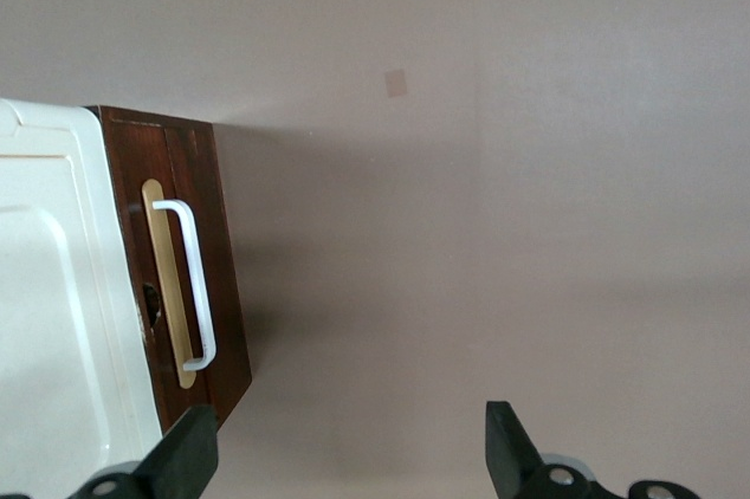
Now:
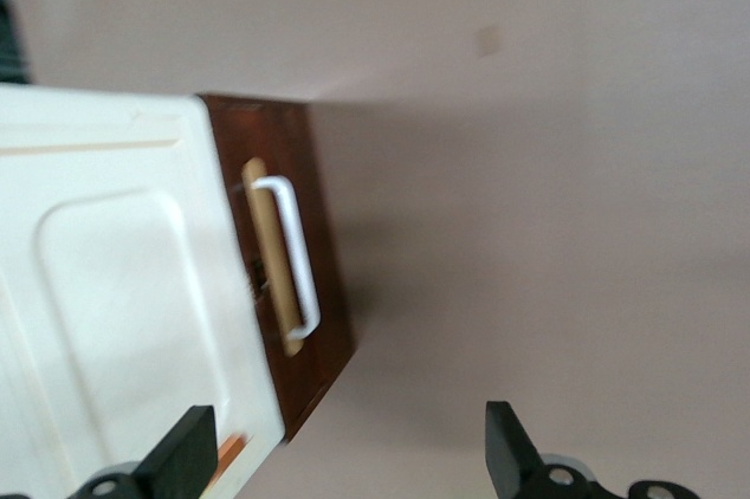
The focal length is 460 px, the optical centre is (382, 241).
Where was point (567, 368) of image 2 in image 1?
[458, 393]
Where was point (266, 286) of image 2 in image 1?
[160, 315]
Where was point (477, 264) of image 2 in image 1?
[378, 293]
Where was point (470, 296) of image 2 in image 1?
[370, 324]
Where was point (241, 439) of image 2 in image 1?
hidden
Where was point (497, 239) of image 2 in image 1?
[397, 270]
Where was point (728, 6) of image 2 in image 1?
[590, 80]
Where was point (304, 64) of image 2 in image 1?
[211, 85]
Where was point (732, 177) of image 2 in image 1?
[595, 222]
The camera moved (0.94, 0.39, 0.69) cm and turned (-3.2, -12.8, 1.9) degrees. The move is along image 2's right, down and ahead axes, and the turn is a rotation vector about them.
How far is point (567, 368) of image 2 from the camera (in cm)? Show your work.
Same point in image 1: (458, 393)
Lens distortion: small
Corrected for the turn = (458, 393) rotated by (3.2, 12.8, -1.9) degrees = (572, 369)
Parallax in x = 572 - 567 = 5 px, too small to triangulate
Depth by eye ~ 57.7 cm
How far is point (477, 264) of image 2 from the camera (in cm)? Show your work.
Same point in image 1: (378, 293)
Lens distortion: small
Corrected for the turn = (378, 293) rotated by (3.2, 12.8, -1.9) degrees = (483, 266)
Parallax in x = 483 - 477 = 6 px, too small to triangulate
Depth by eye ~ 57.3 cm
